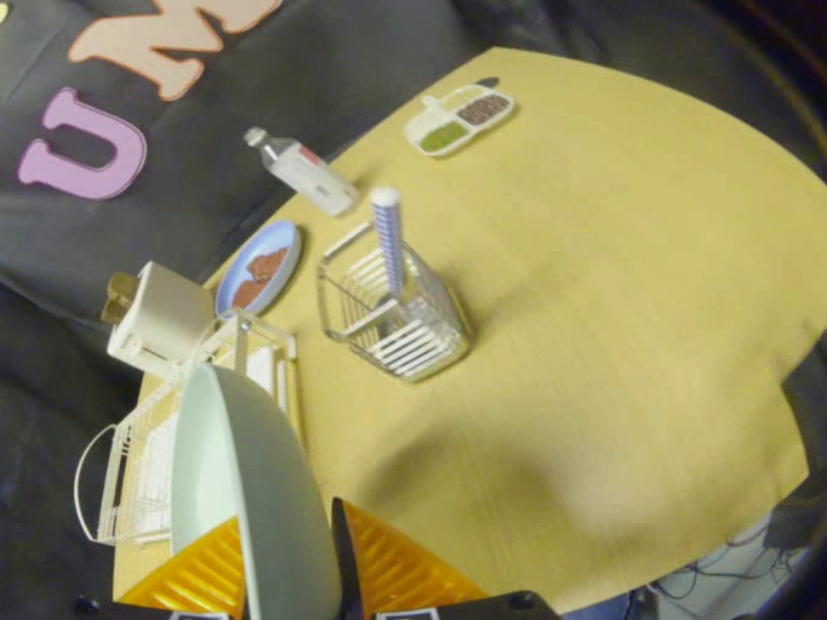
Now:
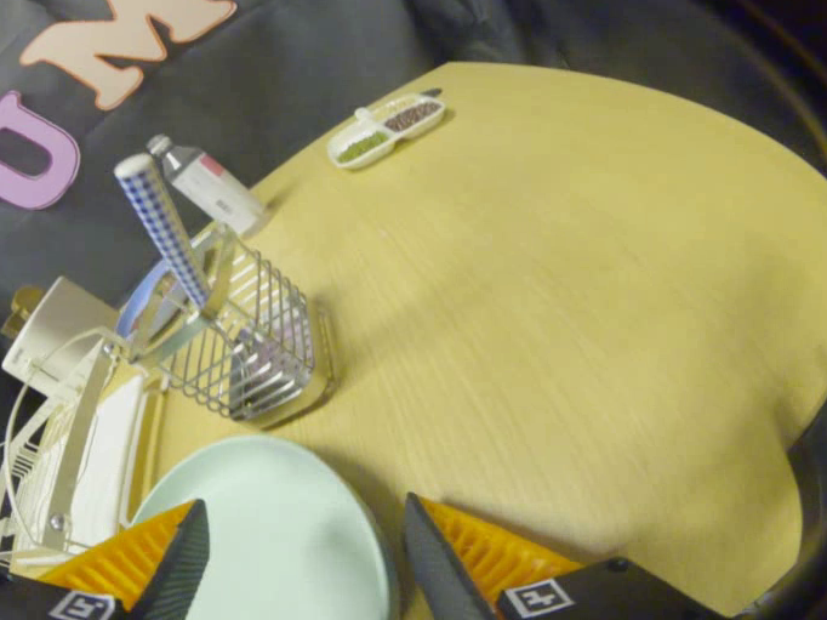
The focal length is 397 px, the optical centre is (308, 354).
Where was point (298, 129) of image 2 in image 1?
[360, 111]
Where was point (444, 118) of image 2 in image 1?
[513, 112]
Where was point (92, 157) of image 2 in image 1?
[158, 146]
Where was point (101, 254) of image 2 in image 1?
[179, 238]
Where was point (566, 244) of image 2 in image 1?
[629, 233]
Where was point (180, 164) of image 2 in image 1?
[277, 154]
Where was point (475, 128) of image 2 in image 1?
[540, 122]
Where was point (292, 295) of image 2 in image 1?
[424, 268]
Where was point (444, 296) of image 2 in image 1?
[546, 272]
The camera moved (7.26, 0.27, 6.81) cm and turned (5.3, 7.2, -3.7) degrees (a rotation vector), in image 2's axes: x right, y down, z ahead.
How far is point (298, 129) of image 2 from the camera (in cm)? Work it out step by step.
Same point in image 1: (360, 111)
Lens distortion: too large to triangulate
Depth ~ 65.7 cm
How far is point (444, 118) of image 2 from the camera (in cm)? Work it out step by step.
Same point in image 1: (513, 112)
Lens distortion: too large to triangulate
Depth ~ 34.9 cm
